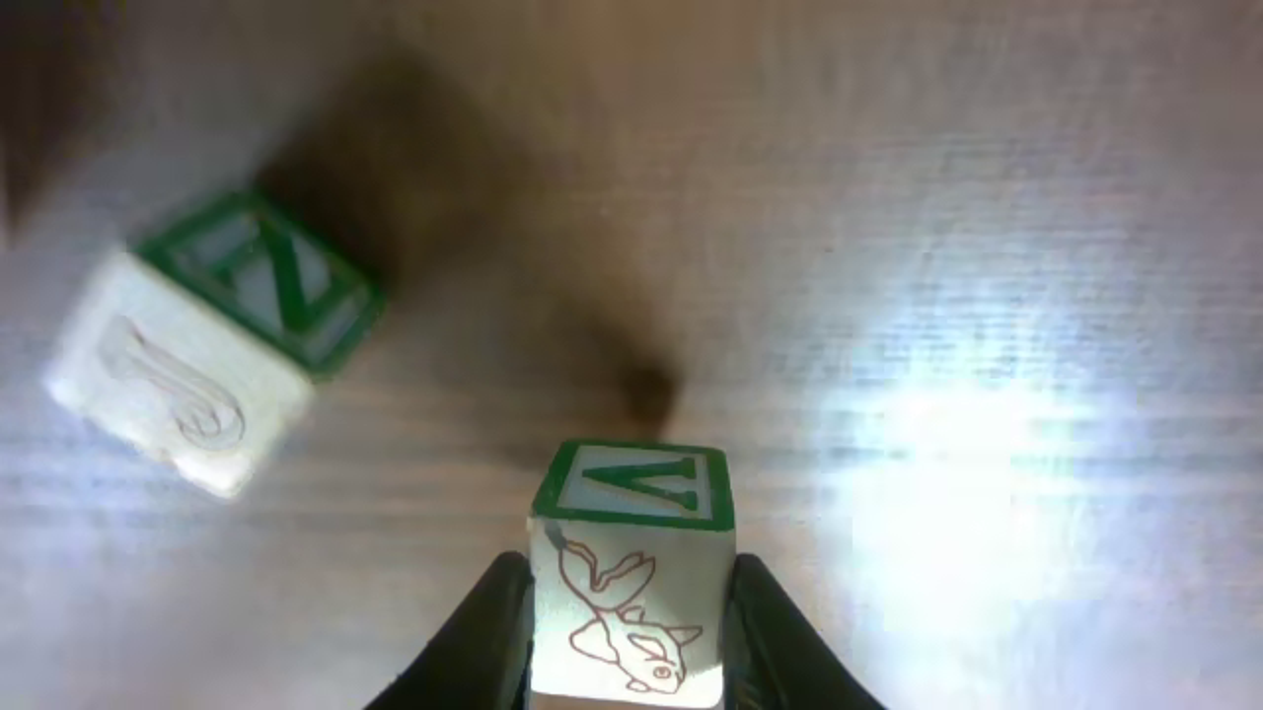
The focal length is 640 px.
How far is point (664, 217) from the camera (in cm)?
10.7
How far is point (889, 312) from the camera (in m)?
0.11
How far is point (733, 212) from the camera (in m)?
0.11
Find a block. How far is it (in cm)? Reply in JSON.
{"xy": [634, 535], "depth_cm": 8.3}
